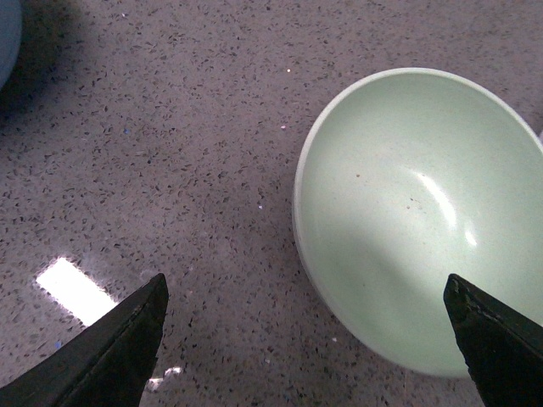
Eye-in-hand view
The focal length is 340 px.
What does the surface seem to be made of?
It looks like polished, speckled stone or a similar stone-like material.
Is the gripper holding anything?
It doesn't appear to be holding anything, as its fingers are wide apart.
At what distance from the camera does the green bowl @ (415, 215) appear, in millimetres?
201 millimetres
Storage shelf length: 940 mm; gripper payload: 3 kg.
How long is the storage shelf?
The storage shelf is 940 mm long.
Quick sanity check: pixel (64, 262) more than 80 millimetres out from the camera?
yes
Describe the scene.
A pale mint-green bowl sits on a dark, speckled surface with bright light reflections. Two black gripper fingers reach in from the bottom of the view. Part of a blue-grey object shows in the top left corner, and a sliver of something pale shows at the right edge.
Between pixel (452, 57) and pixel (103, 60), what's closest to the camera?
pixel (103, 60)
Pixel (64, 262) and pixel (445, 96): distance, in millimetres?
205 millimetres
